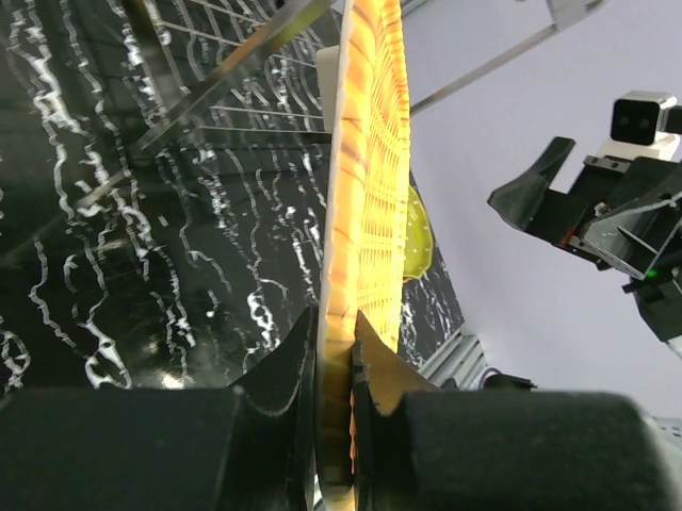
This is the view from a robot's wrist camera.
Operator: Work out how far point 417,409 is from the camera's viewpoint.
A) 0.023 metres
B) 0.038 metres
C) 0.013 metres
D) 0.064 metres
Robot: B
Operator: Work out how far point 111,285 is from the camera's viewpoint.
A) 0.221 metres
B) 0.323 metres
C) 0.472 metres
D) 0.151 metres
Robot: B
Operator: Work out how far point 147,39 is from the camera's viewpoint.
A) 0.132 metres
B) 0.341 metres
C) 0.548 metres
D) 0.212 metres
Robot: B
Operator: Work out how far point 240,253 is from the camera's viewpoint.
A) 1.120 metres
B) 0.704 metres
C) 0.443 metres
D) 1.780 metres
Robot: C
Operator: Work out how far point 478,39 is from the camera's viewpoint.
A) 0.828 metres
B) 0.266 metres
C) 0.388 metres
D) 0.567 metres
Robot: A
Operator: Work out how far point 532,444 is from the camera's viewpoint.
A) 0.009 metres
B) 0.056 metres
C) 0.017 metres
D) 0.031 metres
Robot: D
